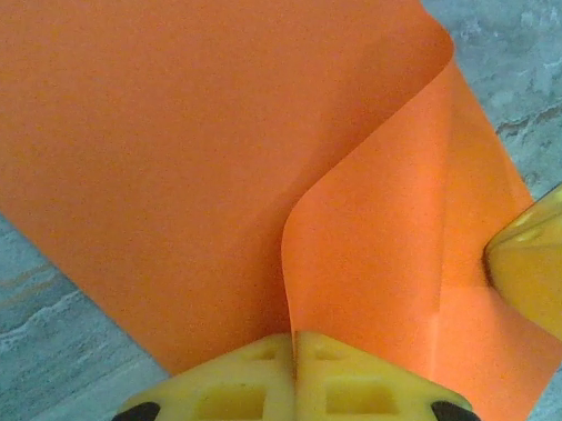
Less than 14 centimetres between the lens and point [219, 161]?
yes

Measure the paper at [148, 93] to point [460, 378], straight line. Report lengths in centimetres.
Roughly 10.5 centimetres.

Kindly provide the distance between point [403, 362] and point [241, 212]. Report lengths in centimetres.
Approximately 5.2 centimetres.

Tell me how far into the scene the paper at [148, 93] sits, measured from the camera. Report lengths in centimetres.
The camera is 8.2 centimetres from the paper at [148, 93].

